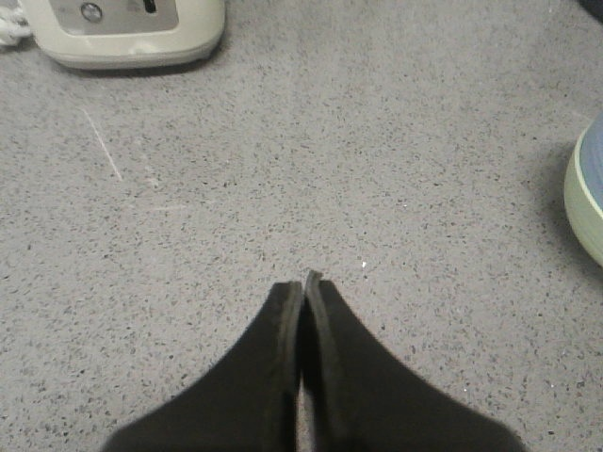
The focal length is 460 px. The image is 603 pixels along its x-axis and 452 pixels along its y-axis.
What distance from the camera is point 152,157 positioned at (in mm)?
335

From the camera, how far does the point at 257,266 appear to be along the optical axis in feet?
0.939

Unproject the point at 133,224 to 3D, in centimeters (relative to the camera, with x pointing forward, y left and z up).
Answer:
(30.1, 11.0, -1.3)

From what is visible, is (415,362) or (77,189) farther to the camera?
(77,189)

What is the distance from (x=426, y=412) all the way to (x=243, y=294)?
0.219 metres

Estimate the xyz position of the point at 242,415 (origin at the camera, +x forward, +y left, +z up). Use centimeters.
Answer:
(6.3, 0.8, -2.9)

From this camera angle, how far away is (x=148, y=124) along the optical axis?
35.3cm

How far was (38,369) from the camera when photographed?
0.809ft

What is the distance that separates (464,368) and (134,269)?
0.199m

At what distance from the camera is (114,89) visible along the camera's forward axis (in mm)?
375

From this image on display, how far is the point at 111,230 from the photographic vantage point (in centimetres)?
29.8

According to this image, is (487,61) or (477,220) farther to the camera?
(487,61)

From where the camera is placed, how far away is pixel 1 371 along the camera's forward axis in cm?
24.5

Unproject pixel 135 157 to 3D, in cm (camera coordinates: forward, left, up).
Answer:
(33.4, 12.0, 3.4)

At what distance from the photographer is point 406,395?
0.226 feet

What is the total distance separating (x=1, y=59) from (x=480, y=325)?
423mm

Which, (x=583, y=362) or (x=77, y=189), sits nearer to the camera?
(x=583, y=362)

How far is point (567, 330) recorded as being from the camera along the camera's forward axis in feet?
0.884

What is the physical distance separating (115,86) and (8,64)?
96 mm

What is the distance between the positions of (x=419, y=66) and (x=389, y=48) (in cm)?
3.4

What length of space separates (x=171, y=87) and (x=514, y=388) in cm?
32.1

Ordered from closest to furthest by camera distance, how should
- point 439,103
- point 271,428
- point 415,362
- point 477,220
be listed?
1. point 271,428
2. point 415,362
3. point 477,220
4. point 439,103

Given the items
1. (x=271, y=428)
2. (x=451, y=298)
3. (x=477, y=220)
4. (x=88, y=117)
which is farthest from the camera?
(x=88, y=117)
